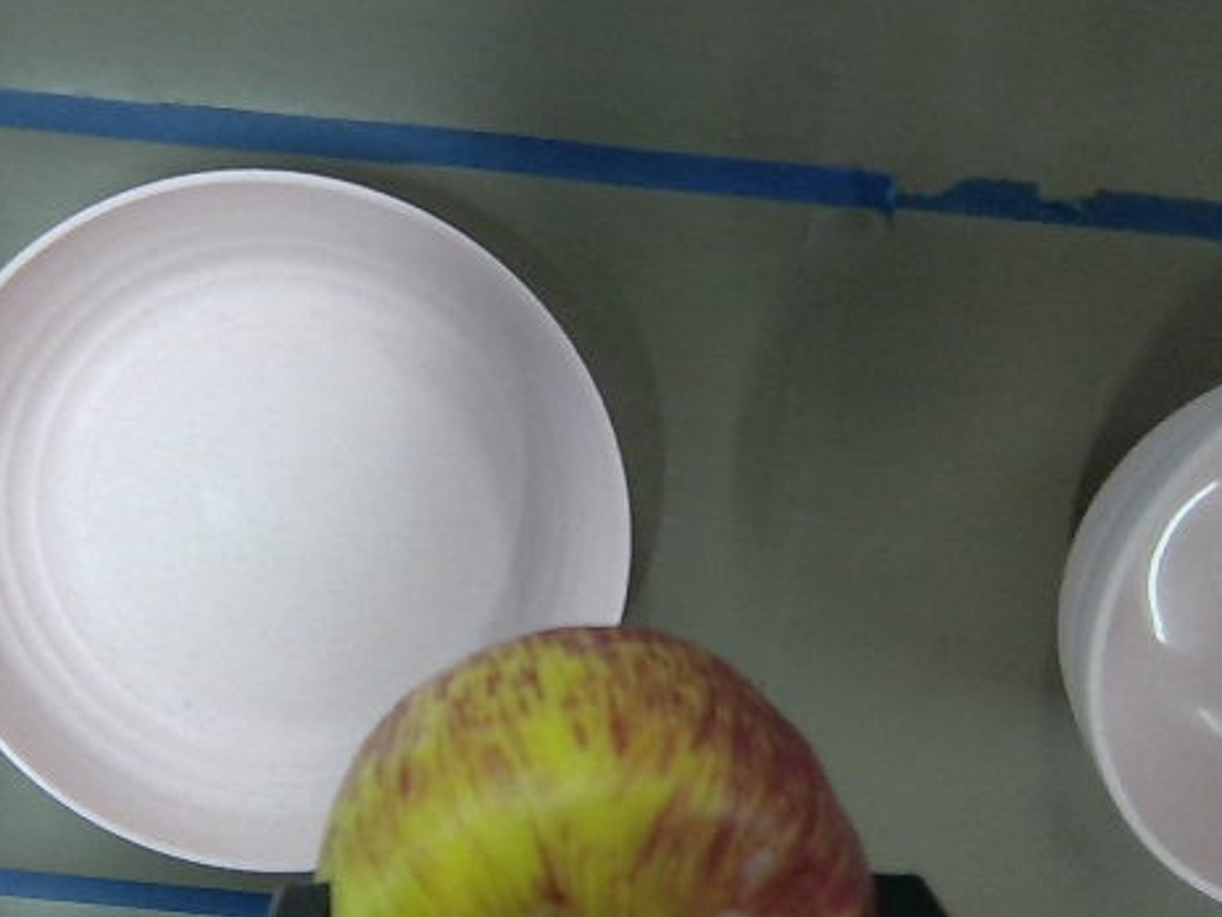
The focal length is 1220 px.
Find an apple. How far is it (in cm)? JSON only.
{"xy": [591, 862], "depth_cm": 12.5}
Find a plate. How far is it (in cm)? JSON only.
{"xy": [259, 454], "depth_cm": 35.3}
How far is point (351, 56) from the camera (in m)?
0.329
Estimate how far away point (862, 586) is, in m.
0.363
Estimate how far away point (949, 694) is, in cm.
37.2
